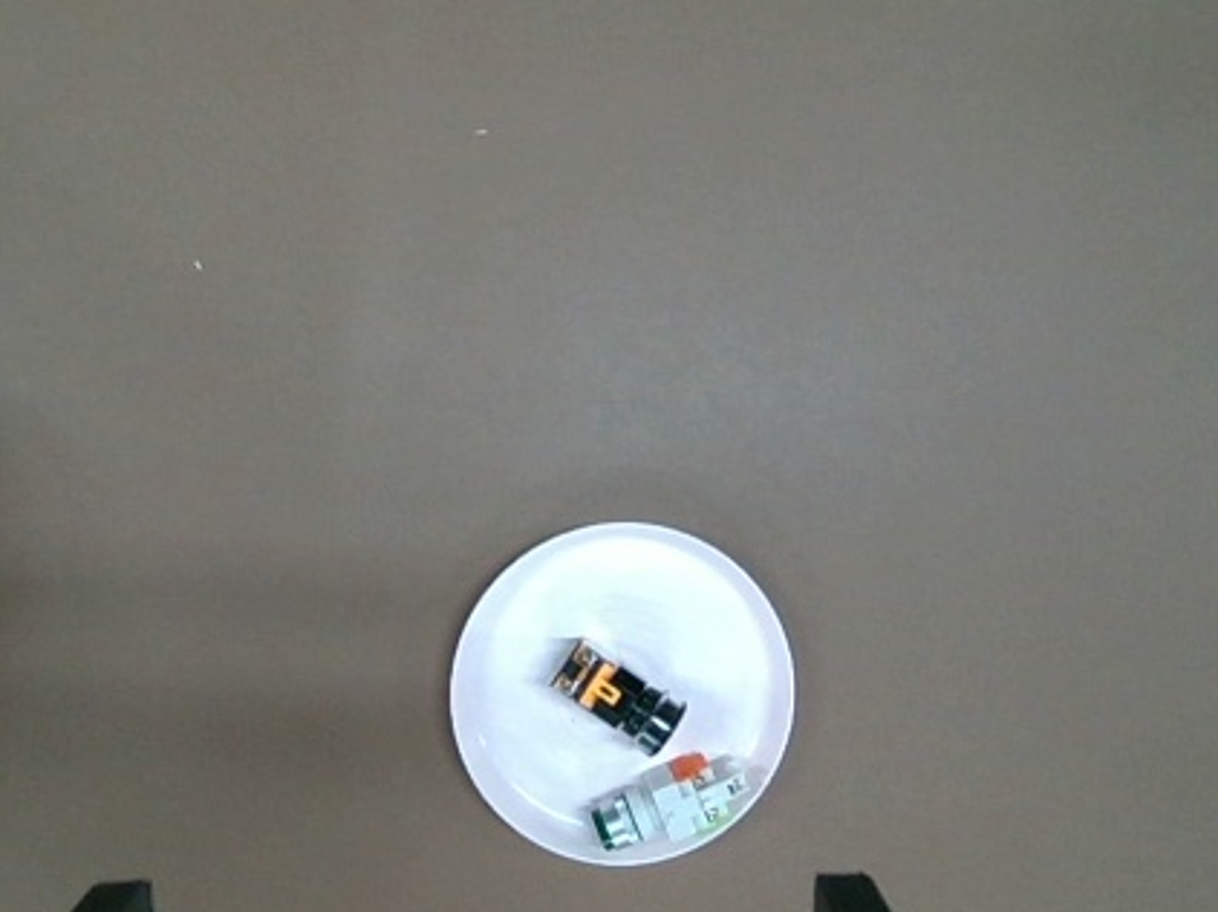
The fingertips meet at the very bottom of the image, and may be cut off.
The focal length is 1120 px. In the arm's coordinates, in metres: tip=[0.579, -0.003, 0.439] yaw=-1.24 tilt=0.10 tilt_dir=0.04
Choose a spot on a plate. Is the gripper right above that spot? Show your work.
Plate: at (656, 595)
Going straight down, the gripper lands at: (507, 590)
Gap right in the image ≈ 0.081 m
Gap up in the image ≈ -0.005 m
Image right, in the arm's axes = (cos(yaw), sin(yaw)) = (cos(-1.24), sin(-1.24)) = (0.325, -0.946)
Image up, in the arm's axes = (-sin(yaw), cos(yaw)) = (0.946, 0.325)
Move = gap right * image right + gap up * image up = 0.081 * (0.325, -0.946) + (-0.005) * (0.946, 0.325) = (0.022, -0.078) m
New position = tip + move = (0.579, -0.003) + (0.022, -0.078) = (0.601, -0.081) m
Distance to move = sqrt(0.022^2 + (-0.078)^2) = 0.081 m
Lined up (within 0.02 m)? 0.081 >= 0.02, so no
